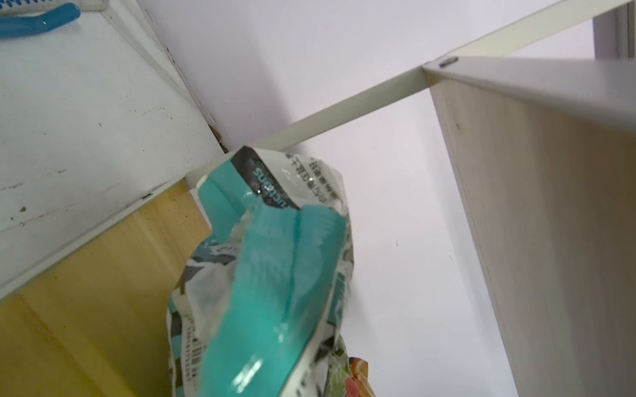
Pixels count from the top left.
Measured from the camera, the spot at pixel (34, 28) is 180 millimeters away.
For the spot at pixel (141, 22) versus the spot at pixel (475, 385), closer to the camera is the spot at pixel (141, 22).
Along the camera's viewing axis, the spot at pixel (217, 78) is 333 millimeters out.
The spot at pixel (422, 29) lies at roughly 305 millimeters from the camera.
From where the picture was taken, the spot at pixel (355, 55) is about 316 millimeters away.
